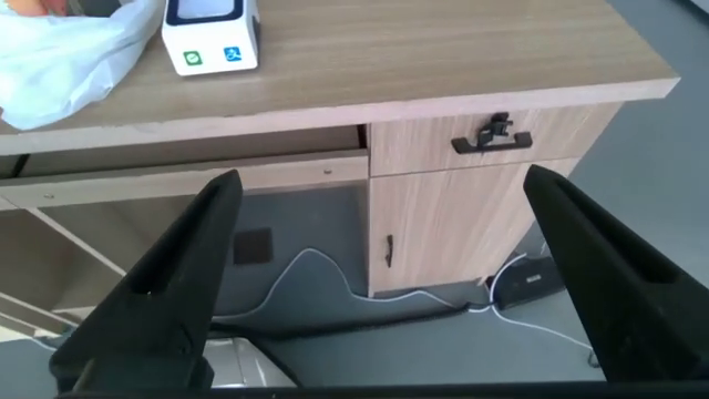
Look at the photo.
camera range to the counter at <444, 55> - 46.2 cm
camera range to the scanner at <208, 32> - 40.0 cm
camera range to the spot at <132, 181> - 49.9 cm
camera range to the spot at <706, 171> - 122.1 cm
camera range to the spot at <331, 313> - 101.6 cm
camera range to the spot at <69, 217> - 62.3 cm
